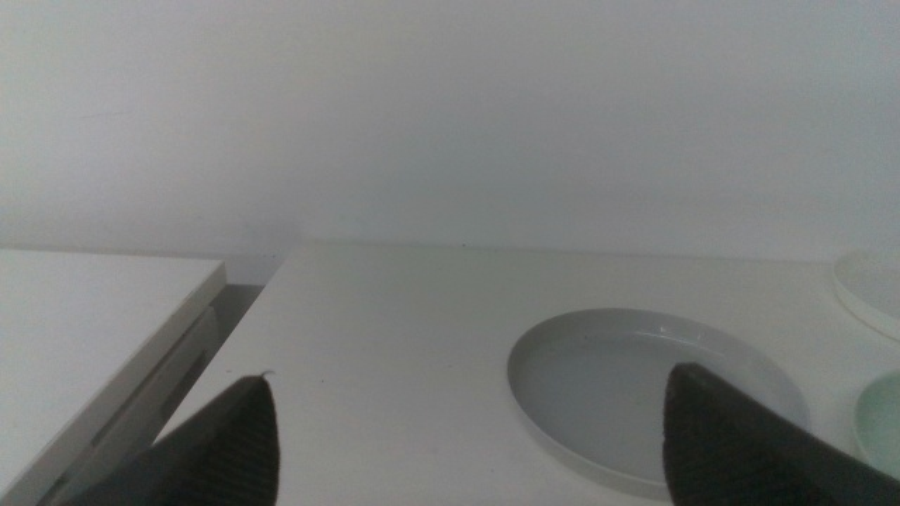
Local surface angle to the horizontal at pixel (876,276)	2°
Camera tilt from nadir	65°
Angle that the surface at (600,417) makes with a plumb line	89°
